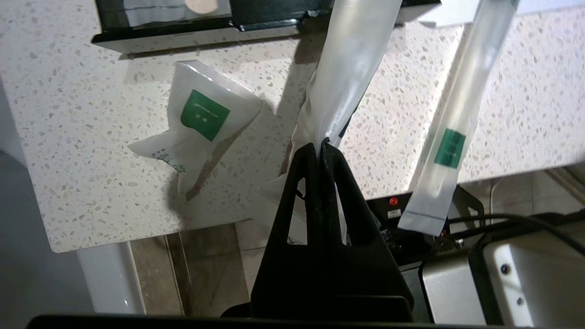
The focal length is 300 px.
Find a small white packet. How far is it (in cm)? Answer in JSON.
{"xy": [214, 106], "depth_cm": 20.5}
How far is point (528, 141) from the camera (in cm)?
24.3
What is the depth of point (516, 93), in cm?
23.8
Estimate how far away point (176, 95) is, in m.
0.203
